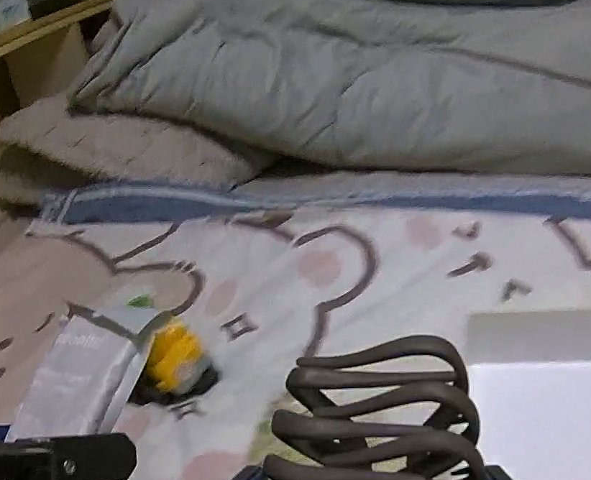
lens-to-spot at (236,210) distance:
0.666 m
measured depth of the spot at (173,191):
0.698 m
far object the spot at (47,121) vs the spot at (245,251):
the spot at (47,121)
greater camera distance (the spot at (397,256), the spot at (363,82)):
the spot at (363,82)
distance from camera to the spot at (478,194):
0.576 m
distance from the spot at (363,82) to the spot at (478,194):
0.242 m
